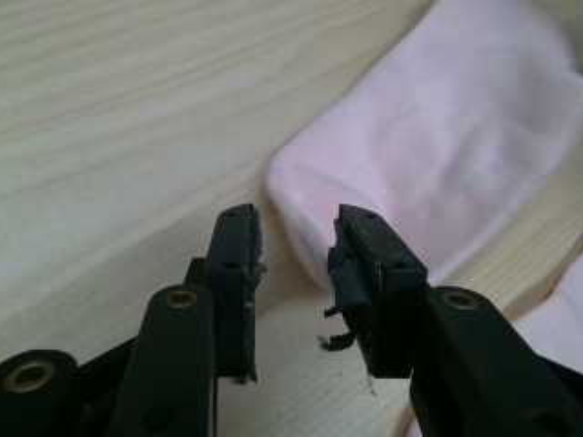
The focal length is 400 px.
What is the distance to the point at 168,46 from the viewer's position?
0.15m

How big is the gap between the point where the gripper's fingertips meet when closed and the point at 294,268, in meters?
0.02

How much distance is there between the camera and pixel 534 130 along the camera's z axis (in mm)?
193

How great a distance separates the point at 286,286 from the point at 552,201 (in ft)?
0.42

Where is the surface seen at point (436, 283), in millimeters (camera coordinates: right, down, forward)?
(51, 23, 144)

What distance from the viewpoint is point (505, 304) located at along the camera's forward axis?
155mm

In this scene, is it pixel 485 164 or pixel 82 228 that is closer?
pixel 82 228

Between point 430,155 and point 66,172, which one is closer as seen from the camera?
point 66,172

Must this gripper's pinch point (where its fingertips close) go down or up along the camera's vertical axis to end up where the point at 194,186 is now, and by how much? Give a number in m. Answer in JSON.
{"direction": "up", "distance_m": 0.018}

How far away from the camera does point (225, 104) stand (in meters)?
0.15

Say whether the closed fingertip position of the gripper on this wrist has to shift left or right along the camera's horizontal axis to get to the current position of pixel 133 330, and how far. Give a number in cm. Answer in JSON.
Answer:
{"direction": "left", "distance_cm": 4.7}

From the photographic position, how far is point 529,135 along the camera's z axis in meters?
0.19

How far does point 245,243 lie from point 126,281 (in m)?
0.05

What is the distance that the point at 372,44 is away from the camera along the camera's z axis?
18.0 centimetres

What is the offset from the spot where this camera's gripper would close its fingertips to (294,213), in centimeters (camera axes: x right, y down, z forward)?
(0.0, -0.9, 1.8)

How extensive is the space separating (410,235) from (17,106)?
0.470 ft

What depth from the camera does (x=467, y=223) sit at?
162 millimetres

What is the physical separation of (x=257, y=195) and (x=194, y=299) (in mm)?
72

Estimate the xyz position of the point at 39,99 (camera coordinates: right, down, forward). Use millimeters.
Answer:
(-84, -40, 125)

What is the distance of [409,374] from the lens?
0.264ft

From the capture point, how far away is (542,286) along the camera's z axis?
0.536 feet

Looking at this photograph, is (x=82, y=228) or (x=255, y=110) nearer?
(x=82, y=228)

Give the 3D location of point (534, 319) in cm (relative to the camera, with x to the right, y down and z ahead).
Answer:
(8.9, 3.7, 15.1)

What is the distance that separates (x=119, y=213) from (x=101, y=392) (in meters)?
0.07

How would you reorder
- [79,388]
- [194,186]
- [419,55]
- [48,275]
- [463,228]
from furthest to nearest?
[419,55], [463,228], [194,186], [48,275], [79,388]

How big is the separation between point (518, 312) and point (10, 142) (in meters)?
0.19

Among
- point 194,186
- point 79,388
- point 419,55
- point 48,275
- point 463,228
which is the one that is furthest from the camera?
point 419,55
